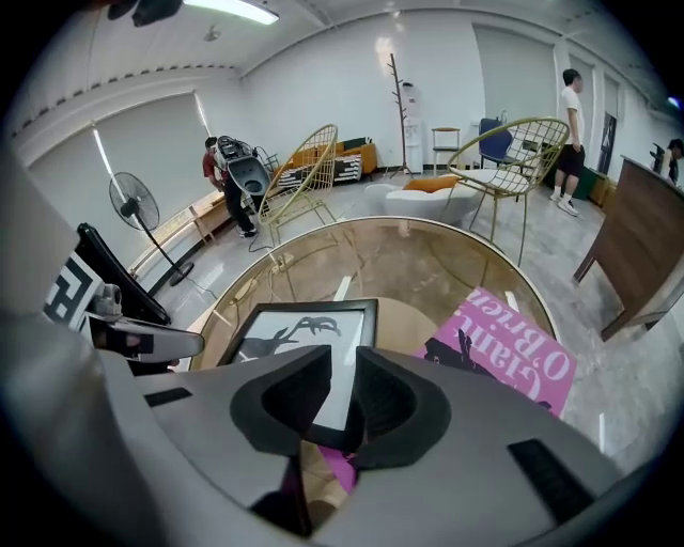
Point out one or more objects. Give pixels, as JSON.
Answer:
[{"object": "pink book", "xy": [502, 359]}, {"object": "coat stand", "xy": [401, 108]}, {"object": "fan", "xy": [128, 203]}]

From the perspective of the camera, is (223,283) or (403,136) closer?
(223,283)

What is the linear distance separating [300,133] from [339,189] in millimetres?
1620

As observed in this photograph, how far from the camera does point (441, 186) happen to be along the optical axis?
33.91 inches

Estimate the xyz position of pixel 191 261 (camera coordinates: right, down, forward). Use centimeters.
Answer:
(-214.7, -10.7, 181.5)

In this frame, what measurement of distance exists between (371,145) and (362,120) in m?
0.51

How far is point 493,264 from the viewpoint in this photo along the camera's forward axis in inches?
9.42

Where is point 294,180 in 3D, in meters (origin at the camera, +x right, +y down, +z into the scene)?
(-0.870, -1.585, 2.629)

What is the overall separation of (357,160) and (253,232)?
1.71 meters

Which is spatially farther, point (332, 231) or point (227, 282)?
point (227, 282)

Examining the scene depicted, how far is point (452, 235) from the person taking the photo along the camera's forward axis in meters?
0.30

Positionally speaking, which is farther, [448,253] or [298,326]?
[448,253]

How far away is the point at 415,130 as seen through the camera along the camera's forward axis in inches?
71.11

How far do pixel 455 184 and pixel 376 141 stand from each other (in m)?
2.21

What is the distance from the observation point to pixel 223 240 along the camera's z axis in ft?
6.45

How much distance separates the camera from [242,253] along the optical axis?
151.0cm

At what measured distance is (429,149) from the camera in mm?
2064

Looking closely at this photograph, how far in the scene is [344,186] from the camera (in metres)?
2.36
